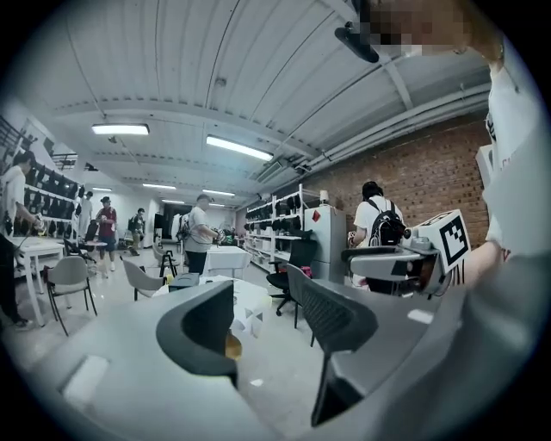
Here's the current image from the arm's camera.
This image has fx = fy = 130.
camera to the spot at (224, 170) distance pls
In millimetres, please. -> Maybe 3482 millimetres.
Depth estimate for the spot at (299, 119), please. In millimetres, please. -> Approximately 1825 millimetres.
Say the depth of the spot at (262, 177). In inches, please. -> 141.1 inches, roughly.
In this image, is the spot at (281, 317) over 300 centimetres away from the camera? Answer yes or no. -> No.
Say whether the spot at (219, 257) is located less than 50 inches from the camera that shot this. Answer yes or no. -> No.
